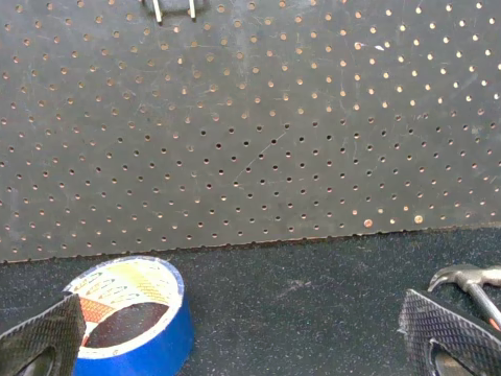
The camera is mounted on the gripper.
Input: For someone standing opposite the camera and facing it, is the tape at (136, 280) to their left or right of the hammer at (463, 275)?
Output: Right
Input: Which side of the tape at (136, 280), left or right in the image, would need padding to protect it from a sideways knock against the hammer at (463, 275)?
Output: Right
